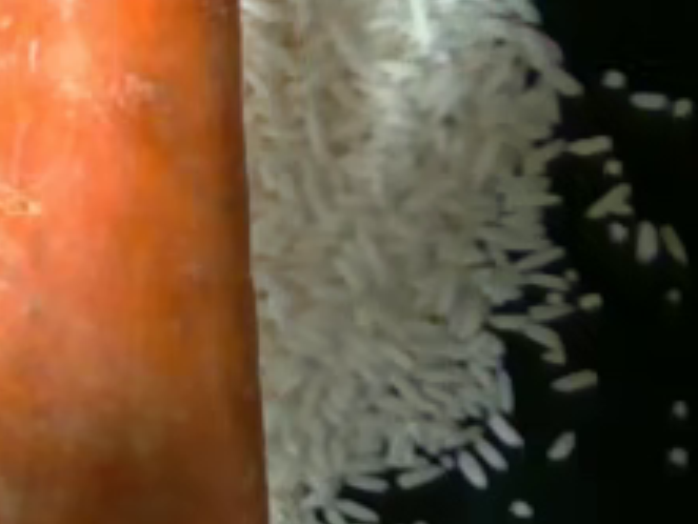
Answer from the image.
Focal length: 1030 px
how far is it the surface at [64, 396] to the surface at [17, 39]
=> 3 cm
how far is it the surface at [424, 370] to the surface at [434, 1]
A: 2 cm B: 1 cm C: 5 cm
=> C
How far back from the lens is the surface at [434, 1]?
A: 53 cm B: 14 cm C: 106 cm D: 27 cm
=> B
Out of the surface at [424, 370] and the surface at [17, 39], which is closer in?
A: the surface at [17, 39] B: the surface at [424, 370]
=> A
